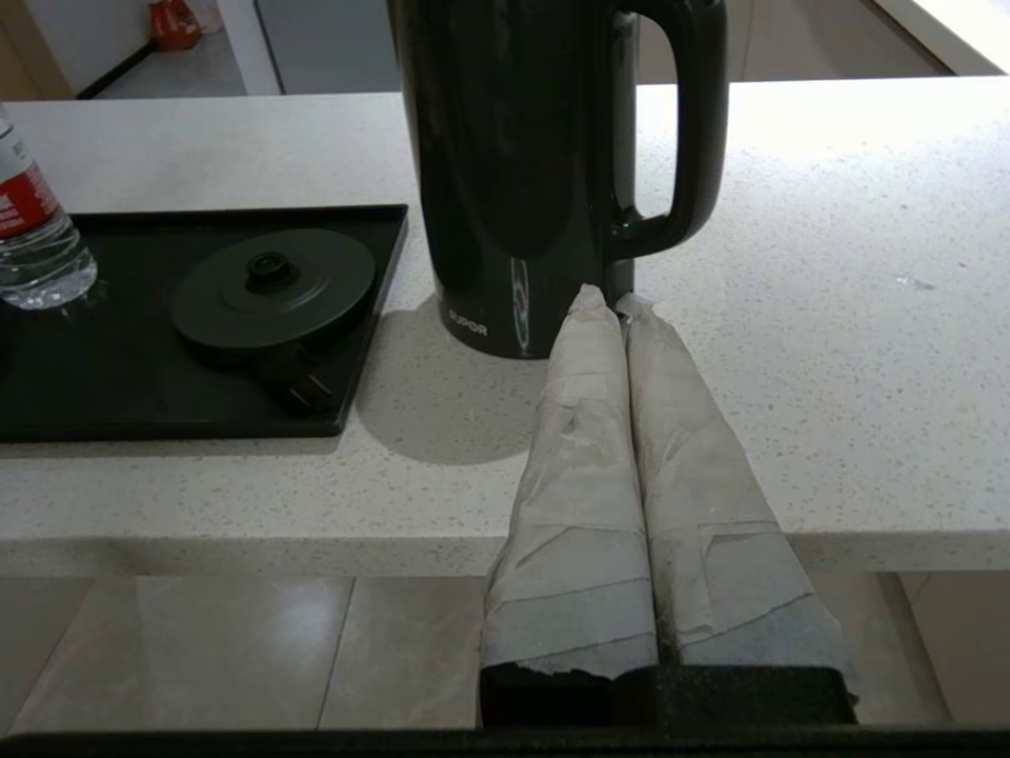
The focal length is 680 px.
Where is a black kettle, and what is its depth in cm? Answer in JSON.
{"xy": [517, 66], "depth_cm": 31.1}
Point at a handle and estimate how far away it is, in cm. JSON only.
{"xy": [709, 96], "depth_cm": 30.2}
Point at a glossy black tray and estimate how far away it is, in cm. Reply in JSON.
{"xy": [96, 377], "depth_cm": 43.0}
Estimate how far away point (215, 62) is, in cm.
338.4
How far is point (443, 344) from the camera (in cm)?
44.1
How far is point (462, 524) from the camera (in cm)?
34.8
